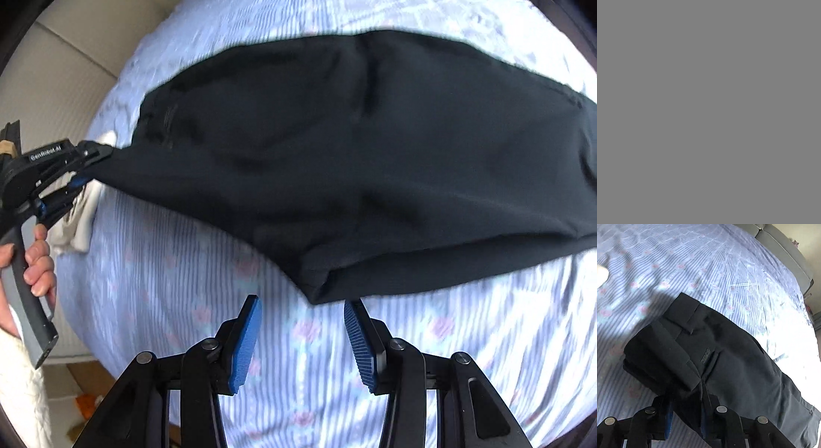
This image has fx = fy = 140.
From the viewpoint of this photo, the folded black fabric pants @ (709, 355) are 18.9 centimeters away.
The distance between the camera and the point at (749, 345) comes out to 23.5 centimeters.
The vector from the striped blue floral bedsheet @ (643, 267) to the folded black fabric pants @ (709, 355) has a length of 22.1 centimeters.
